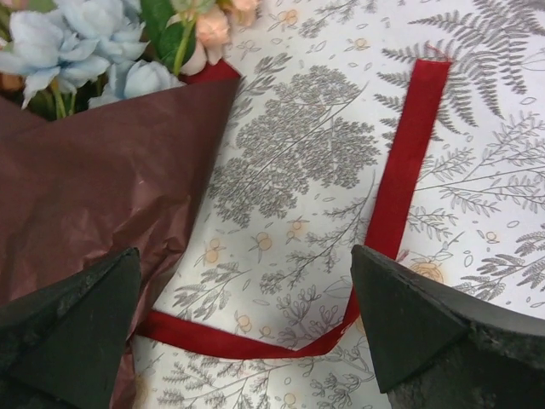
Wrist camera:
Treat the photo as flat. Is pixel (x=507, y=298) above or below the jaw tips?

Pixel (x=507, y=298) appears below the jaw tips in the photo.

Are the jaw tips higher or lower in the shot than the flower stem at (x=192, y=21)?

The jaw tips are lower in the shot.

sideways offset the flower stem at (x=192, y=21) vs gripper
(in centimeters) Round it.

Roughly 4 cm to the left.

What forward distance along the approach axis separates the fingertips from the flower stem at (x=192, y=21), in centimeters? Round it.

Approximately 22 cm.

